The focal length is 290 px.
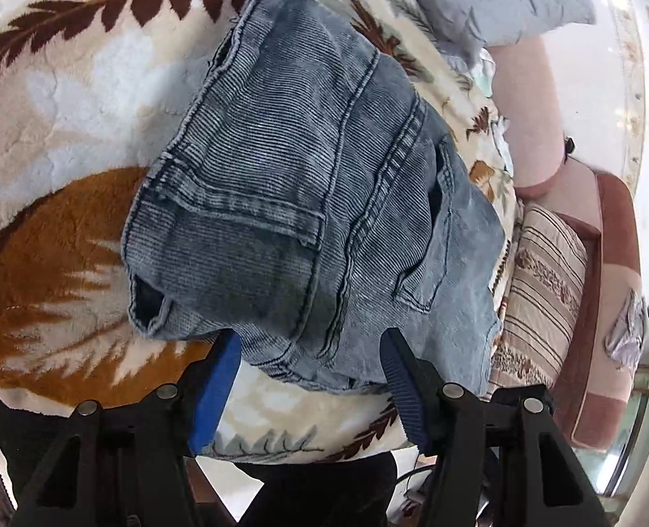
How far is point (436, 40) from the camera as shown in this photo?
30.0 cm

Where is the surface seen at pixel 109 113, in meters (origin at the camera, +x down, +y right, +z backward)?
(-0.058, -0.083, -0.078)

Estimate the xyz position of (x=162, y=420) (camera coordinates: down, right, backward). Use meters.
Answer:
(0.042, -0.042, -0.060)

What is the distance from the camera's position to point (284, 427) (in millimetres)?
176

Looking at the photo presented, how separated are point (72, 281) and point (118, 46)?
9.9 centimetres

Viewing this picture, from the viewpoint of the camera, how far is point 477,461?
0.161 feet

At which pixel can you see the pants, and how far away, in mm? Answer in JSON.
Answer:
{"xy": [305, 195], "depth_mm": 104}

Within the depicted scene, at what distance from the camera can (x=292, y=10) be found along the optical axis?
9.0cm

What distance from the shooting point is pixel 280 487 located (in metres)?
0.296

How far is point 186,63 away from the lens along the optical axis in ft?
0.318

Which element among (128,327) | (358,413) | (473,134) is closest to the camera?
(128,327)

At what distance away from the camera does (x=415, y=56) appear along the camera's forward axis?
259 mm

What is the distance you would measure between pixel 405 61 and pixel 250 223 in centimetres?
27.4

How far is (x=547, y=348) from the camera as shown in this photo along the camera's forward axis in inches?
23.21

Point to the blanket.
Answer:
(55, 105)

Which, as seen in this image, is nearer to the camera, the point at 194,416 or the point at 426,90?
the point at 194,416

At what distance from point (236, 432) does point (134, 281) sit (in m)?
0.119

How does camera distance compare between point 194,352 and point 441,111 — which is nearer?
point 194,352

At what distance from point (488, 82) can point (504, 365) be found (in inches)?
25.34
